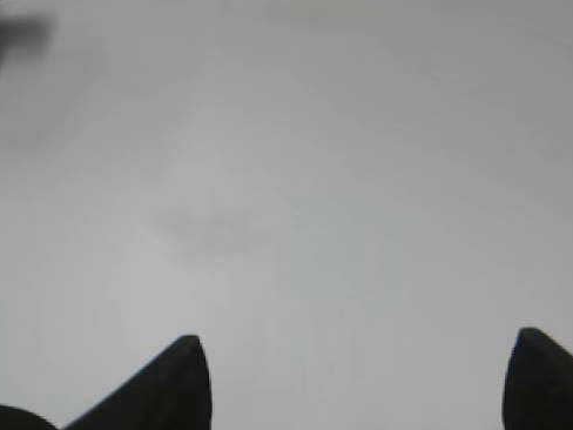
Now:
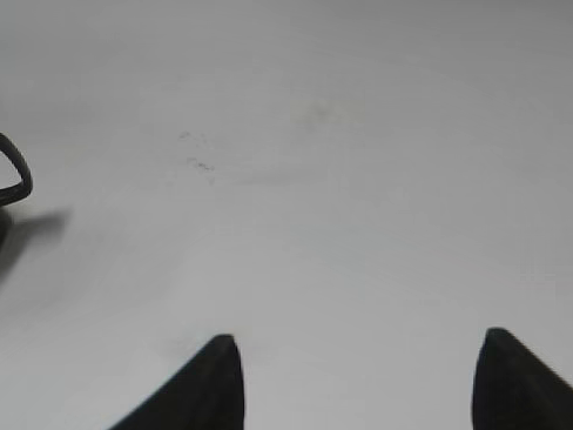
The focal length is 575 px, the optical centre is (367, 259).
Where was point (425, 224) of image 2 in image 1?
[470, 115]
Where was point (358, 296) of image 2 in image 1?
[378, 194]
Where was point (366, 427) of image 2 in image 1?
[363, 346]
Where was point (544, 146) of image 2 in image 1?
out of view
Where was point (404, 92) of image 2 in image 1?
out of view
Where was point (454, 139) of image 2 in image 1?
out of view
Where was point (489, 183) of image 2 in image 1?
[556, 71]
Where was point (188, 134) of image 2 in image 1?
out of view
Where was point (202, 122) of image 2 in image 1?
out of view
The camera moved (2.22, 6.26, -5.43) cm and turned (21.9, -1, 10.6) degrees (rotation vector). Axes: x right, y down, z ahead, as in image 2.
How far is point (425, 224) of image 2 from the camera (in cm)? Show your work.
In image 1: (470, 115)
Lens distortion: small
Corrected for the turn = (470, 115) rotated by (-21.9, 1, -10.6) degrees = (470, 320)
Disparity in y = 320 - 224 = 96 px
Pixels from centre = 320 - 259 = 61 px
Depth = (focal length · move down - pixels from centre · move ahead) / disparity = (575 · 6.26 - 61 · (-5.43)) / 96 = (3599.5 - (-331.23)) / 96 = 3930.73 / 96 = 40.9 cm
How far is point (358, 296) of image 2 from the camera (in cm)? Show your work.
In image 1: (378, 194)
Lens distortion: small
Corrected for the turn = (378, 194) rotated by (-21.9, 1, -10.6) degrees = (397, 415)
Disparity in y = 415 - 296 = 119 px
Pixels from centre = 415 - 259 = 156 px
Depth = (focal length · move down - pixels from centre · move ahead) / disparity = (575 · 6.26 - 156 · (-5.43)) / 119 = (3599.5 - (-847.08)) / 119 = 4446.58 / 119 = 37.4 cm
